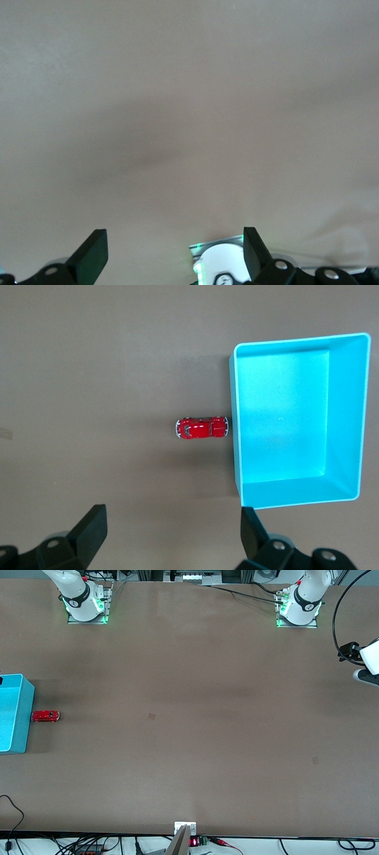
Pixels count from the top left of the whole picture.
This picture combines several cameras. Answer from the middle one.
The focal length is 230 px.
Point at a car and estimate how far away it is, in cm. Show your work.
Location: (202, 427)
Edge pixels: (175, 429), (227, 425)
Apparent size = √((227 - 175)² + (429 - 425)²) = 52 px
Physical size ≈ 11.5 cm
Distance from the camera = focal length × physical size / apparent size = 230 × 11.5 / 52 = 50.9 cm
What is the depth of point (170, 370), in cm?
50.2
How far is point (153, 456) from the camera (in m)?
0.539
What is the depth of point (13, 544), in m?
0.574
